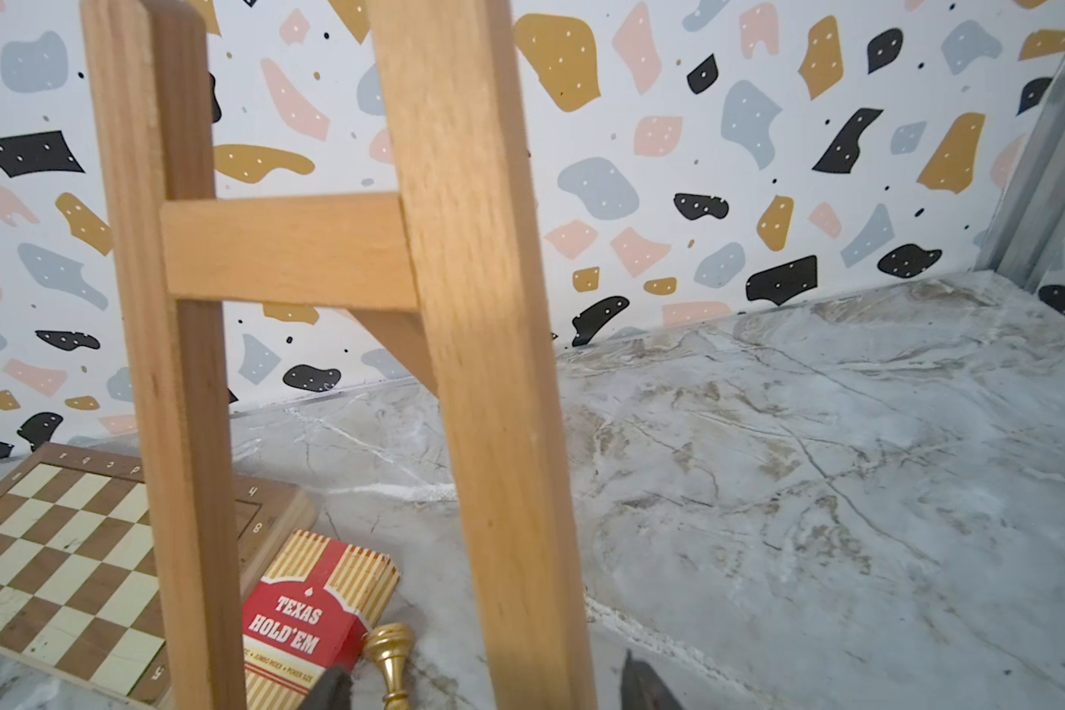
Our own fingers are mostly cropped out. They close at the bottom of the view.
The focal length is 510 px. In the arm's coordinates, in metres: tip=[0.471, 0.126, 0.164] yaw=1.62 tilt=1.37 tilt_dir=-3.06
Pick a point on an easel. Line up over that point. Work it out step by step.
Easel: pixel (424, 258)
Spot straight below the gripper: (490, 691)
Error right in the image ≈ 0.002 m
Error up in the image ≈ 0.035 m
Image right, in the arm's axes = (cos(yaw), sin(yaw)) = (cos(1.62), sin(1.62)) = (-0.049, 0.999)
Image up, in the arm's axes = (-sin(yaw), cos(yaw)) = (-0.999, -0.049)
Move = error right · image right + error up · image up = 0.002 · (-0.049, 0.999) + 0.035 · (-0.999, -0.049) = (-0.035, 0.000) m
Goal = tip + move = (0.471, 0.126) + (-0.035, 0.000) = (0.436, 0.126) m
Length of the move = √((-0.035)² + 0.000²) = 0.035 m
Already lined up (within 0.02 m)? 0.035 ≥ 0.02, so no
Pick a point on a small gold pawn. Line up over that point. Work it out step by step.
Small gold pawn: pixel (388, 641)
Spot straight below the gripper: (490, 691)
Error right in the image ≈ -0.071 m
Error up in the image ≈ 0.080 m
Image right, in the arm's axes = (cos(yaw), sin(yaw)) = (cos(1.62), sin(1.62)) = (-0.049, 0.999)
Image up, in the arm's axes = (-sin(yaw), cos(yaw)) = (-0.999, -0.049)
Move = error right · image right + error up · image up = -0.071 · (-0.049, 0.999) + 0.080 · (-0.999, -0.049) = (-0.076, -0.075) m
Goal = tip + move = (0.471, 0.126) + (-0.076, -0.075) = (0.395, 0.051) m
Length of the move = √((-0.076)² + (-0.075)²) = 0.107 m
Already lined up (within 0.02 m)? 0.107 ≥ 0.02, so no
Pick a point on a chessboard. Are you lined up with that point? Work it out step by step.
Chessboard: pixel (34, 578)
Spot straight below the gripper: (490, 691)
Error right in the image ≈ -0.284 m
Error up in the image ≈ 0.125 m
Image right, in the arm's axes = (cos(yaw), sin(yaw)) = (cos(1.62), sin(1.62)) = (-0.049, 0.999)
Image up, in the arm's axes = (-sin(yaw), cos(yaw)) = (-0.999, -0.049)
Move = error right · image right + error up · image up = -0.284 · (-0.049, 0.999) + 0.125 · (-0.999, -0.049) = (-0.111, -0.290) m
Goal = tip + move = (0.471, 0.126) + (-0.111, -0.290) = (0.360, -0.164) m
Length of the move = √((-0.111)² + (-0.290)²) = 0.311 m
Lined up (within 0.02 m)? 0.311 ≥ 0.02, so no
